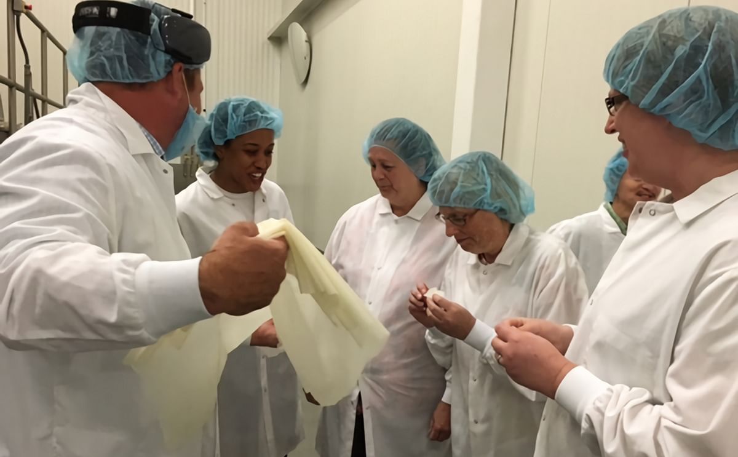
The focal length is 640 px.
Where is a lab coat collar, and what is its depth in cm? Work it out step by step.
Location: (117, 119)
Endpoints: (82, 84), (155, 154)
Apparent span = sqrt((155 - 82)^2 + (154 - 84)^2) = 101 px
Actual span ≈ 18.6 cm
Distance = focal length * actual span / apparent span = 640 * 18.6 / 101 = 117.9 cm
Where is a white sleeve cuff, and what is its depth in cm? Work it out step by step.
Location: (170, 295)
Endpoints: (168, 332), (170, 261)
Apparent span = sqrt((170 - 168)^2 + (332 - 261)^2) = 71 px
Actual span ≈ 10.3 cm
Distance = focal length * actual span / apparent span = 640 * 10.3 / 71 = 92.8 cm
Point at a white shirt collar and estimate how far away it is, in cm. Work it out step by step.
Location: (215, 187)
Endpoints: (195, 176), (265, 198)
Apparent span = sqrt((265 - 195)^2 + (198 - 176)^2) = 73 px
Actual span ≈ 20.8 cm
Distance = focal length * actual span / apparent span = 640 * 20.8 / 73 = 182.4 cm
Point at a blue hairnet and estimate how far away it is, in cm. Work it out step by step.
Location: (482, 187)
Endpoints: (433, 175), (534, 201)
Apparent span = sqrt((534 - 433)^2 + (201 - 175)^2) = 104 px
Actual span ≈ 24.4 cm
Distance = focal length * actual span / apparent span = 640 * 24.4 / 104 = 150.2 cm
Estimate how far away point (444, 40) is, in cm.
223.1
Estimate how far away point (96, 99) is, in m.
1.173
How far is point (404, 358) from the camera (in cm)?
169.2
